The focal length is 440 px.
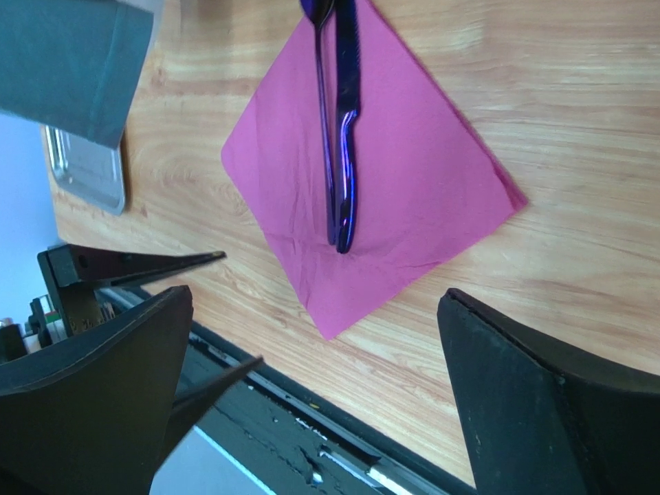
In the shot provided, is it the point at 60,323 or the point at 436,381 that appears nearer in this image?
the point at 60,323

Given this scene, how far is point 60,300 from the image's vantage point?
0.22m

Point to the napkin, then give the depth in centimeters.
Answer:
(397, 185), 29.8 centimeters

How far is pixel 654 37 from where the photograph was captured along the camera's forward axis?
19.7 centimetres

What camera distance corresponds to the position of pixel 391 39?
27.6 cm

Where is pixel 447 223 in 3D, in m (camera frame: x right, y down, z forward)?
(0.073, -0.015, 0.279)

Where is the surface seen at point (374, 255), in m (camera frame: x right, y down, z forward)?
(0.032, 0.006, 0.323)

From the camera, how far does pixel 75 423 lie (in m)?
0.08

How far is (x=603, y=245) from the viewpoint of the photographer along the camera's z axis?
0.751ft

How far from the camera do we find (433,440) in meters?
0.33

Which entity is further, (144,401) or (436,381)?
(436,381)

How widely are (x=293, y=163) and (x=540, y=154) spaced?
185 mm

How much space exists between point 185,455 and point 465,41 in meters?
0.63

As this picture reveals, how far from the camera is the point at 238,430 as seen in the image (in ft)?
1.67

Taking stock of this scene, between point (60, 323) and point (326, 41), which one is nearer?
point (60, 323)

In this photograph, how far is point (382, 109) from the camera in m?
0.29

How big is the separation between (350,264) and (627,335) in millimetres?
178

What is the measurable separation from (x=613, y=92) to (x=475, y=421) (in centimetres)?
18.0
